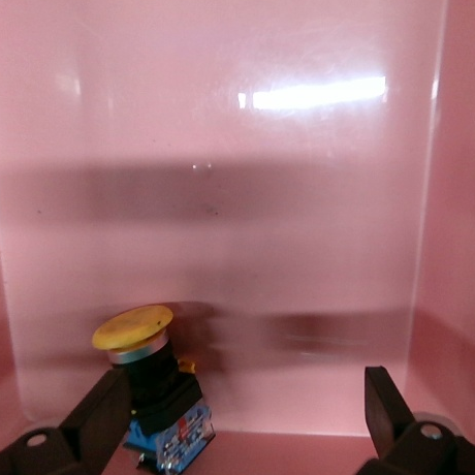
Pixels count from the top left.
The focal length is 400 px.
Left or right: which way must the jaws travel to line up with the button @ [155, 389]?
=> left
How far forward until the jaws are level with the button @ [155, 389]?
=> roughly 24 millimeters
